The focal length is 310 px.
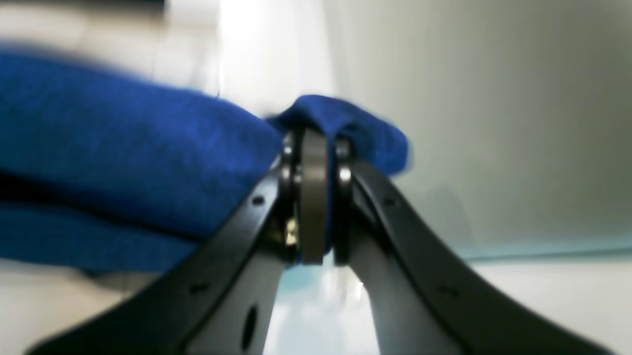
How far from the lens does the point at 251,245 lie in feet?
0.230

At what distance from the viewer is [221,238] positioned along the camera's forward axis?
0.236 feet

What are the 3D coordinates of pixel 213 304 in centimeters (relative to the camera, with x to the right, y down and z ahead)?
(-1.8, 2.2, 5.4)

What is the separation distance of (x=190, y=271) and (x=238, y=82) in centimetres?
55.5

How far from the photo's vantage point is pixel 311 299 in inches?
18.22

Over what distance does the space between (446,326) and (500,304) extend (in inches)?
0.48

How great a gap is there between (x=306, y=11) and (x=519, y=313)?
2.372ft

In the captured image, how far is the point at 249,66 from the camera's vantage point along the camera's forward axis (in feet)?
1.922

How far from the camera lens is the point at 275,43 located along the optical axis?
61.9cm

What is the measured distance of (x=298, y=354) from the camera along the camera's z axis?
434mm

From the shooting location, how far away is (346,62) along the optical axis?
559 millimetres

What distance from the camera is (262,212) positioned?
0.265 feet

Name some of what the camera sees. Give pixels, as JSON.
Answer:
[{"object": "t-shirt", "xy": [99, 143]}]

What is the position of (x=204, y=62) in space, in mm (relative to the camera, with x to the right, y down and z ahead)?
(-201, -209, 569)

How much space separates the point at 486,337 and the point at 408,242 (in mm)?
24
